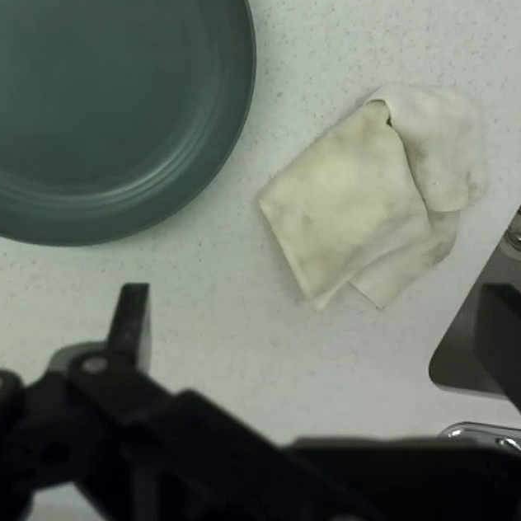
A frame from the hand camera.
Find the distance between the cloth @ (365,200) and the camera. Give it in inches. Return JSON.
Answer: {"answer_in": 18.3}
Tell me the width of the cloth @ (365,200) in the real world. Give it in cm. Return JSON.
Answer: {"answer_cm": 18.8}
